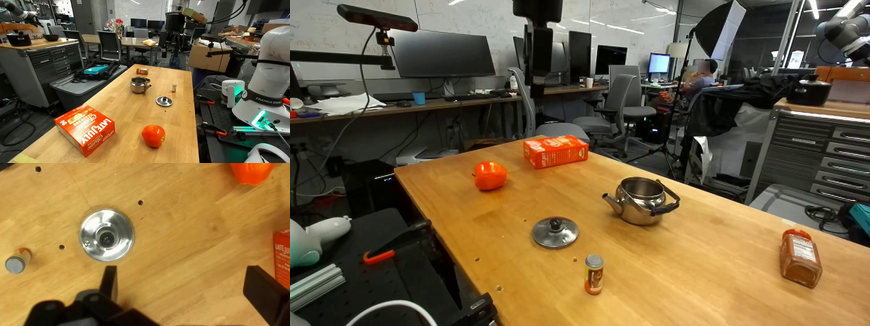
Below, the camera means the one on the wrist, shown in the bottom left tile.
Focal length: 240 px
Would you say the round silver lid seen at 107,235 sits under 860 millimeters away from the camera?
yes
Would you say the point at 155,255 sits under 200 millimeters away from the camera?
no
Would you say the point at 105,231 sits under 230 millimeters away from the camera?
no
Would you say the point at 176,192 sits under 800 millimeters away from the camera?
yes
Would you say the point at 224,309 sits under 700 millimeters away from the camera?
yes
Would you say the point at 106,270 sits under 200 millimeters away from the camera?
yes
